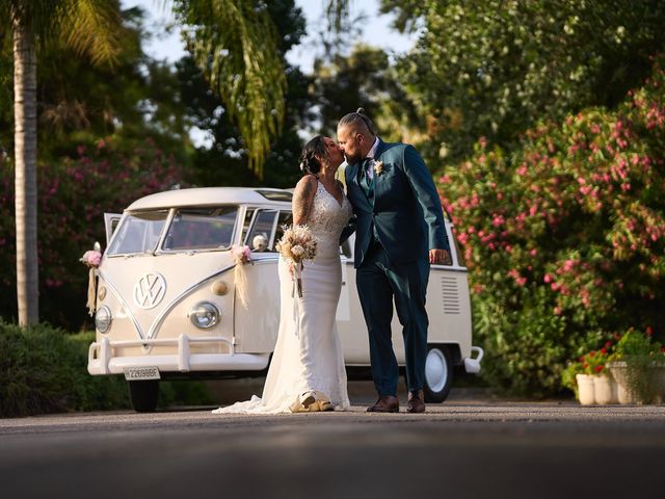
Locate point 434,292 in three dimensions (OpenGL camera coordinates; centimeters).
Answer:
(110, -46, -1602)

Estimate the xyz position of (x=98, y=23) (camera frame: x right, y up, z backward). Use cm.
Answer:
(-296, 285, -1878)

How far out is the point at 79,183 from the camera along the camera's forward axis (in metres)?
24.9

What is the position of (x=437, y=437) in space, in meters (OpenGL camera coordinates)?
(0.54, -0.96, -7.65)

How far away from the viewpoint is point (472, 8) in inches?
874

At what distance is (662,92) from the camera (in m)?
19.7

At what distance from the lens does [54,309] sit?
24562mm

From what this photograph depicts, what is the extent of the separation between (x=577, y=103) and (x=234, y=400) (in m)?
6.58

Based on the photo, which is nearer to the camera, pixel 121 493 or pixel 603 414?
pixel 121 493

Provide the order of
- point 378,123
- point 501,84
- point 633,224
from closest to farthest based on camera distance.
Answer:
1. point 633,224
2. point 501,84
3. point 378,123

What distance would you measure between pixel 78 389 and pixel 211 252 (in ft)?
9.91

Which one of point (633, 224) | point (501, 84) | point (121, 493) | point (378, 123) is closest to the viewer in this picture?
point (121, 493)

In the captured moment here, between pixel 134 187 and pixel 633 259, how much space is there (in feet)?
31.4

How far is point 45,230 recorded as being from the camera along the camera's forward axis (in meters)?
23.7

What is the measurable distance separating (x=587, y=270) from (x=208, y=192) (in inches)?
272

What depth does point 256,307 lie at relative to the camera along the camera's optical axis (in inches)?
529

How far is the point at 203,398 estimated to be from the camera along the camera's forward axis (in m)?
18.9

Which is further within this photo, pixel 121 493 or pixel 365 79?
pixel 365 79

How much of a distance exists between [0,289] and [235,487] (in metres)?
18.5

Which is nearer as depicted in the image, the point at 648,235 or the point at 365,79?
the point at 648,235

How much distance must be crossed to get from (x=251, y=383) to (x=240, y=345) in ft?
25.1

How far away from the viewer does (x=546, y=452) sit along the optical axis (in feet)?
21.7

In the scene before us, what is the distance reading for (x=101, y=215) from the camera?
24.7 m
